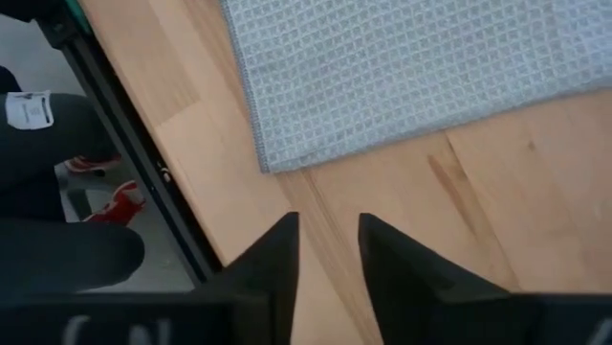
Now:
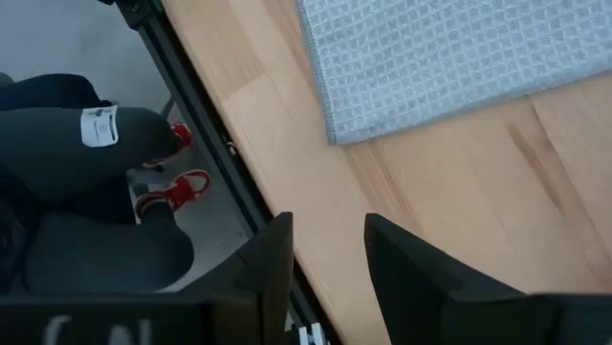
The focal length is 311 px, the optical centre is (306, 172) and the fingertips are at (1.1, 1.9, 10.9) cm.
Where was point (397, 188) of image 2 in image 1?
[330, 215]
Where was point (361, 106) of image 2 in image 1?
[293, 136]
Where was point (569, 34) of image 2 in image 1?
[473, 77]
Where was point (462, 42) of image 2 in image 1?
[384, 79]
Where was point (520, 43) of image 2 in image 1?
[434, 83]
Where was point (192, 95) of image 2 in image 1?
[122, 119]
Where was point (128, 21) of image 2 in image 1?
[50, 40]
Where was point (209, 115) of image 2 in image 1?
[141, 140]
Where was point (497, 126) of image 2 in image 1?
[419, 158]
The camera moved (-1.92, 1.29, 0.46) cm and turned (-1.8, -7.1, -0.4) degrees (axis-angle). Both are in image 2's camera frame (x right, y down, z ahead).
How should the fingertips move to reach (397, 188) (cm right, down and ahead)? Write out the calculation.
Match in image 1: (330, 215)
Lens distortion: small
Without the rotation = (330, 215) rotated by (1.8, 7.1, 0.4) degrees = (369, 206)
Parallax in x = 369 - 397 = -28 px
Pixels from centre = 369 - 306 = 63 px
Depth = (focal length * move right - pixels from centre * move ahead) / parallax = (311 * (-1.92) - 63 * 0.46) / (-28) = (-597.12 - 28.98) / (-28) = -626.1 / (-28) = 22.4 cm
Right of the camera = (x - centre x) * depth / focal length = (397 - 306) * 22.4 / 311 = 6.6 cm
Down from the camera = (y - centre y) * depth / focal length = (188 - 172) * 22.4 / 311 = 1.2 cm
From the fingertips = (right, down, depth) - fingertips = (6.6, 1.2, 22.4) - (1.1, 1.9, 10.9) = (5.5, -0.7, 11.5) cm
Is that point where the fingertips would close? no
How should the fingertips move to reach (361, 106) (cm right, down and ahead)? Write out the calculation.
Match in image 1: (293, 136)
Lens distortion: small
Without the rotation = (293, 136) rotated by (1.8, 7.1, 0.4) degrees = (332, 126)
Parallax in x = 332 - 361 = -29 px
Pixels from centre = 332 - 306 = 26 px
Depth = (focal length * move right - pixels from centre * move ahead) / parallax = (311 * (-1.92) - 26 * 0.46) / (-29) = (-597.12 - 11.96) / (-29) = -609.08 / (-29) = 21.0 cm
Right of the camera = (x - centre x) * depth / focal length = (361 - 306) * 21.0 / 311 = 3.7 cm
Down from the camera = (y - centre y) * depth / focal length = (106 - 172) * 21.0 / 311 = -4.5 cm
From the fingertips = (right, down, depth) - fingertips = (3.7, -4.5, 21.0) - (1.1, 1.9, 10.9) = (2.6, -6.4, 10.1) cm
Is that point where the fingertips would close? no
